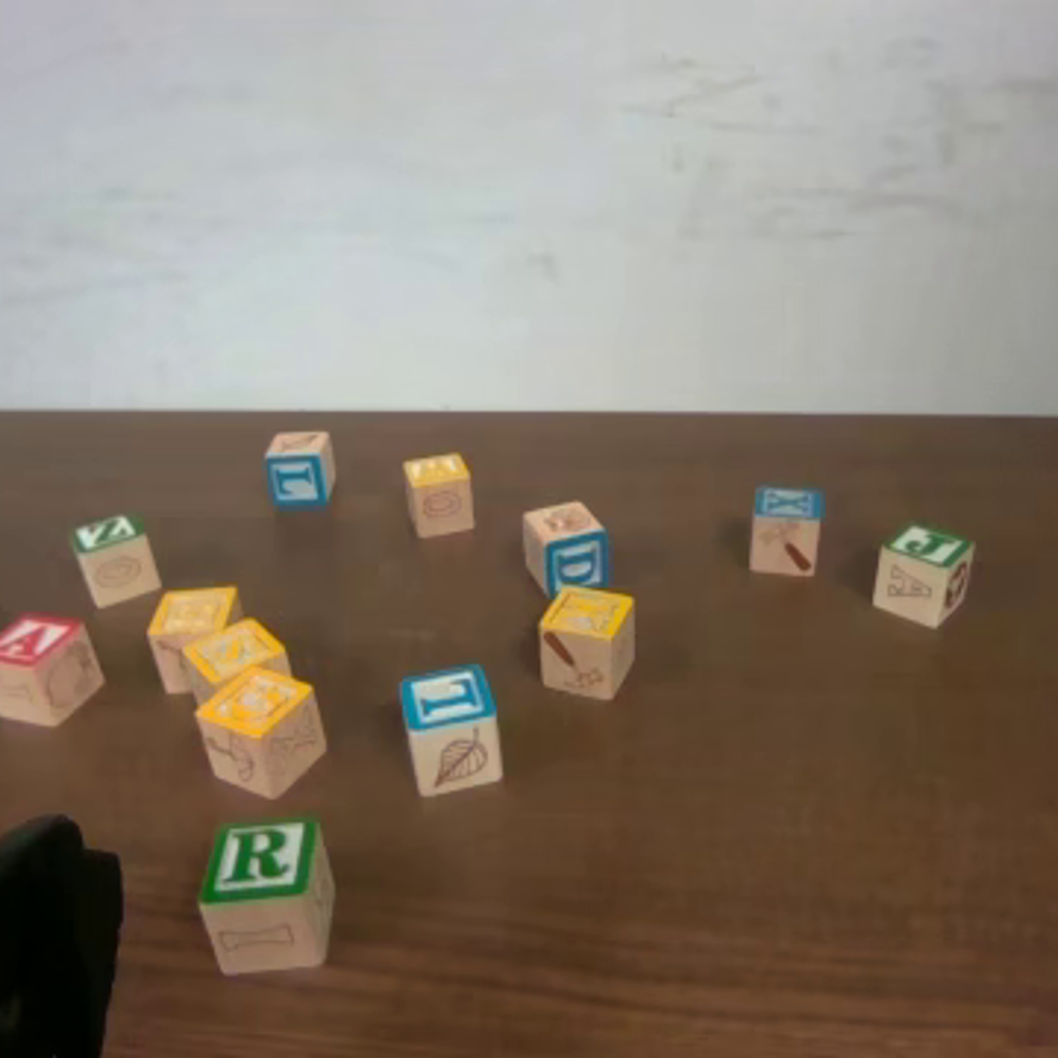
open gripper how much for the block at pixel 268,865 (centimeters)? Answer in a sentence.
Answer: A gripper closing on the block at pixel 268,865 needs an opening of about 3.8 cm.
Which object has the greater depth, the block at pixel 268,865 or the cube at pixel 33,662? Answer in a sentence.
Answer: Given the block at pixel 268,865 and the cube at pixel 33,662, the farther one from the lens is the cube.
